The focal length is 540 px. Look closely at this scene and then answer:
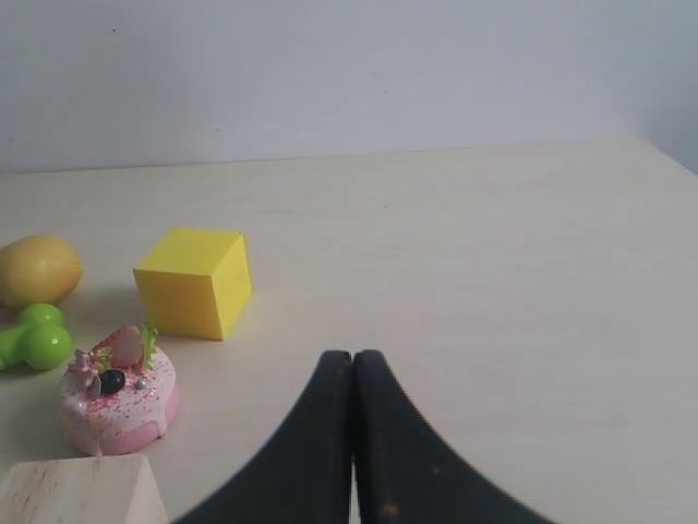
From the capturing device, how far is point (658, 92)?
0.68 m

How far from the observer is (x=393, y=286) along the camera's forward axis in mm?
446

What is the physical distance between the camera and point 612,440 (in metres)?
0.32

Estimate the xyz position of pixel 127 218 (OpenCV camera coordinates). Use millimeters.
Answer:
(-228, -23, 560)

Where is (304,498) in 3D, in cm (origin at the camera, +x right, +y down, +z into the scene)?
(-0.5, 3.1, 6.5)

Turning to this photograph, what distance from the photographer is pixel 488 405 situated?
33.9 cm

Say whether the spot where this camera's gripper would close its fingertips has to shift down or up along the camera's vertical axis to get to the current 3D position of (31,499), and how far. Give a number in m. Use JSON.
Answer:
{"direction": "down", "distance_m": 0.075}

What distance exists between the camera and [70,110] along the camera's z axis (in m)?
0.64

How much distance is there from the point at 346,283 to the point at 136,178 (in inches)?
13.19

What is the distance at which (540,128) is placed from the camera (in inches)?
27.14

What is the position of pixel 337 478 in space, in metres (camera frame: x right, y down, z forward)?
(-0.001, 0.031, 0.070)

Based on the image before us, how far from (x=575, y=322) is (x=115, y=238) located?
41.9 centimetres

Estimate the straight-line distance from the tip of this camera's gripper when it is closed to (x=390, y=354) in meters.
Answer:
0.26

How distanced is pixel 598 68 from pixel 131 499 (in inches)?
25.90

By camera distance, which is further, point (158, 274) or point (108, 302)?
point (108, 302)

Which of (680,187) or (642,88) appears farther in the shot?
(642,88)

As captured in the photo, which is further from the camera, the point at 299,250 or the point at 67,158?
the point at 67,158

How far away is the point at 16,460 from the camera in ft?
1.02

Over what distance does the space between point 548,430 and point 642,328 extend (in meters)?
0.13

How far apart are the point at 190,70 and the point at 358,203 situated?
250 mm

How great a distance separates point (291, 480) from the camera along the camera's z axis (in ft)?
0.23

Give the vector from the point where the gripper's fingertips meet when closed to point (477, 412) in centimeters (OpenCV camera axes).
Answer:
(7.9, 7.2, 21.4)

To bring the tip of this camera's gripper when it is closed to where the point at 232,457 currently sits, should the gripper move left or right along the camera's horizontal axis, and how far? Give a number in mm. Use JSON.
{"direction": "left", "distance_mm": 67}

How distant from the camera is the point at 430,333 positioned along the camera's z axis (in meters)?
0.40

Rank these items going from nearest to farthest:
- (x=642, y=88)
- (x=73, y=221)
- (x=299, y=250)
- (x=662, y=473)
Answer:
(x=662, y=473) < (x=299, y=250) < (x=73, y=221) < (x=642, y=88)

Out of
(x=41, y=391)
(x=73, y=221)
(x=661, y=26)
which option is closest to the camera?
(x=41, y=391)

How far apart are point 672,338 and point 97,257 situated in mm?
477
